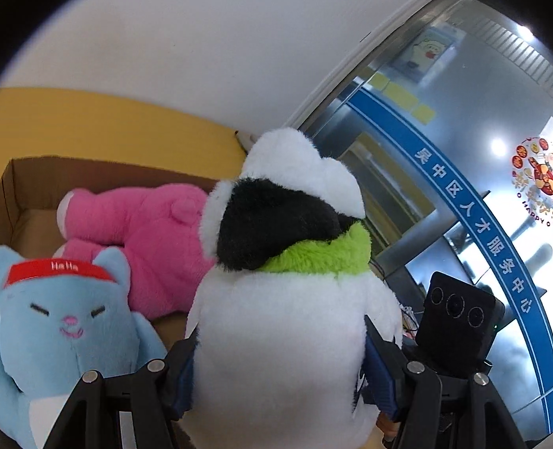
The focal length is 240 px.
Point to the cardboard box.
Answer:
(4, 201)

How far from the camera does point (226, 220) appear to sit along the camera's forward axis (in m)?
0.101

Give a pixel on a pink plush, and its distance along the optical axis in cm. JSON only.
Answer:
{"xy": [154, 248], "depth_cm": 19.2}

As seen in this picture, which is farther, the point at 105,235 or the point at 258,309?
the point at 105,235

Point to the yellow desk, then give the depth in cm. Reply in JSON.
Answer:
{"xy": [99, 126], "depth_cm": 37.5}

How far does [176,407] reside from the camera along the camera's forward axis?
59mm

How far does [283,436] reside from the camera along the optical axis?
0.073 m

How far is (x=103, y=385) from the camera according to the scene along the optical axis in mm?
58

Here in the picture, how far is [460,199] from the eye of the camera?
0.616 metres

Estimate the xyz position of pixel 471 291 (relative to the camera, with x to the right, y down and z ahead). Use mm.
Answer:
(174, 54, 159)

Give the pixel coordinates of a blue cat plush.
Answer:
(63,331)

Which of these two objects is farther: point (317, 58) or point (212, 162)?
point (317, 58)

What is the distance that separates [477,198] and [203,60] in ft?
3.048

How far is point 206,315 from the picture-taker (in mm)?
93

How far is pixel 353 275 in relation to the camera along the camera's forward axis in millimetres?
103

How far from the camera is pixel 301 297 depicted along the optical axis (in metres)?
0.090

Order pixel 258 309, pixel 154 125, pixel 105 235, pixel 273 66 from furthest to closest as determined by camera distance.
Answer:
1. pixel 273 66
2. pixel 154 125
3. pixel 105 235
4. pixel 258 309

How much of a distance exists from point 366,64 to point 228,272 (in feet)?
3.387

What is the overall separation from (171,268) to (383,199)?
0.791 metres

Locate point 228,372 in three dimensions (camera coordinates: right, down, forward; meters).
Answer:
(-0.019, 0.057, 0.080)

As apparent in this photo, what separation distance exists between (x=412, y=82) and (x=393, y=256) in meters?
0.682
